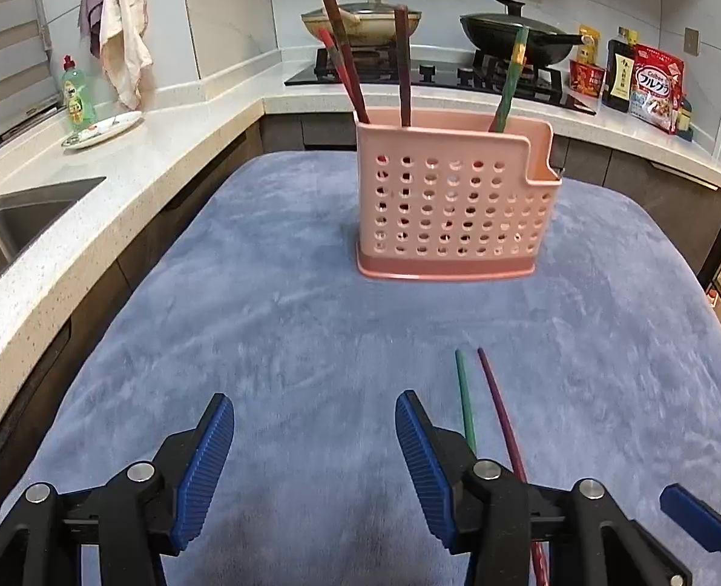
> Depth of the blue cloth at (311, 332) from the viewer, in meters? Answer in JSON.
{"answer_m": 0.30}
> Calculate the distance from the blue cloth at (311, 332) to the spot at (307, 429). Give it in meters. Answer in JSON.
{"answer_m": 0.09}
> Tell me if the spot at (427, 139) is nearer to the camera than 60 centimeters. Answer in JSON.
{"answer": true}
